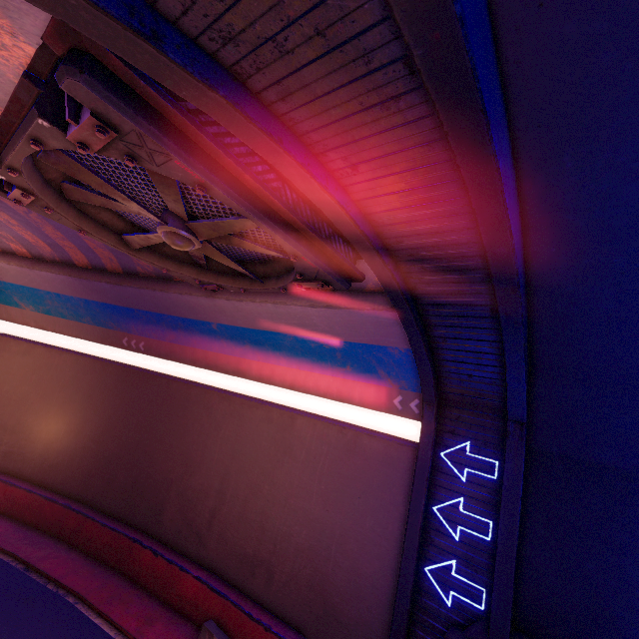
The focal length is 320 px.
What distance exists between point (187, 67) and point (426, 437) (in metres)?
9.34

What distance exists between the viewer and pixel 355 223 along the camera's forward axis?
17.1ft

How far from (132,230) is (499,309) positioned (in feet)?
28.7

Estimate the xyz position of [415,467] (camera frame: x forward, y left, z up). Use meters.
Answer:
(8.95, -2.70, -4.15)

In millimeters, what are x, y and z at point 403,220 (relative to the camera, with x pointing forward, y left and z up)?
(5246, -1385, 1631)

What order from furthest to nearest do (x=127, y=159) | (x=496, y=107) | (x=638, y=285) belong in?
(x=638, y=285) → (x=127, y=159) → (x=496, y=107)

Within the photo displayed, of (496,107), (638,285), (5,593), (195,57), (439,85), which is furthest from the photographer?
(5,593)

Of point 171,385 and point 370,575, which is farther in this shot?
point 171,385

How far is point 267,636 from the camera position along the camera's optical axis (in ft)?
32.1

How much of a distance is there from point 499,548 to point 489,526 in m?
0.48

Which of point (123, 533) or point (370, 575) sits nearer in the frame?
point (370, 575)

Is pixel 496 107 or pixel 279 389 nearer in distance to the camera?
pixel 496 107

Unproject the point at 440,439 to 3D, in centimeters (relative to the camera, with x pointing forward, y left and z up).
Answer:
(903, -343, -340)

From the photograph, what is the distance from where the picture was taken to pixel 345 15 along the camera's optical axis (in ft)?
8.30

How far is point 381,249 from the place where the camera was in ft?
19.5

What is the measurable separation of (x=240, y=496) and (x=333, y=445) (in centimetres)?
441

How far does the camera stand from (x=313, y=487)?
11.1 meters

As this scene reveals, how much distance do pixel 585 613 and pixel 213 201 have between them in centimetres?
1106

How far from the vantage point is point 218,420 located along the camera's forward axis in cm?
1370

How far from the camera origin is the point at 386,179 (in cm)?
447

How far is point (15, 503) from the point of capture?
14562 millimetres

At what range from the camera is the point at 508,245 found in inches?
183

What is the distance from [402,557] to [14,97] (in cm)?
1176
